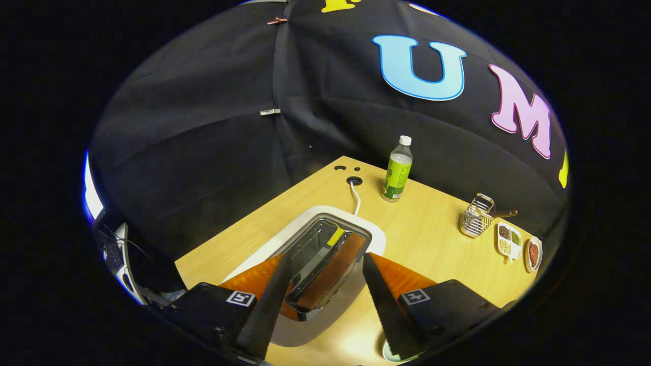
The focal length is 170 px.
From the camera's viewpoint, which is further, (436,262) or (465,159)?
(465,159)

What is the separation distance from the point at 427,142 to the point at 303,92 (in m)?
0.583

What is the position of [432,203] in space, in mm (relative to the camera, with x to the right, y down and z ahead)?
(337, 52, 476)

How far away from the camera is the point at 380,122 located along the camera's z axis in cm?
56.0

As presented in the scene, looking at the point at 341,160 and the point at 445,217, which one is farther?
the point at 341,160

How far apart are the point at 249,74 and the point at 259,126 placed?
12.29 inches

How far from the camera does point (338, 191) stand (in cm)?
54.0

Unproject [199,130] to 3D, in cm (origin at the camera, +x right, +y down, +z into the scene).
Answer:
(-51.8, -26.8, 46.8)

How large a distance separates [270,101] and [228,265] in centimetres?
77.8

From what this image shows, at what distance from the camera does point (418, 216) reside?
1.414 feet

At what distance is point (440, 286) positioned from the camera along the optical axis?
0.062 meters

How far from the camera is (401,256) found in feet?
1.071

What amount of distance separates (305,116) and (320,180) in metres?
0.378

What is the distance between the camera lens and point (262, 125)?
68.6cm

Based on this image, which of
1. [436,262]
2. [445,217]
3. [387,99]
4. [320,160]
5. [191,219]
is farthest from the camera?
[320,160]

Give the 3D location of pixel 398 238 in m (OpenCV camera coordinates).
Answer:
(0.168, 0.137, 0.372)

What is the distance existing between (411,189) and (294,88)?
71.2 centimetres

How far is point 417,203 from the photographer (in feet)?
1.582

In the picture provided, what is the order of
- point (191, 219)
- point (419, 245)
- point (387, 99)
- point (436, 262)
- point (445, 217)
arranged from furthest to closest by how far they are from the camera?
point (191, 219) > point (387, 99) > point (445, 217) > point (419, 245) > point (436, 262)

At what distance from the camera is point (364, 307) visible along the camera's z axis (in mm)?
228

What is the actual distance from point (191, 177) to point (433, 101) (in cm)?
95.7

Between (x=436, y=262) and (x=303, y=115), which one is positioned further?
(x=303, y=115)

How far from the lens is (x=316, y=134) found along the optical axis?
750 mm
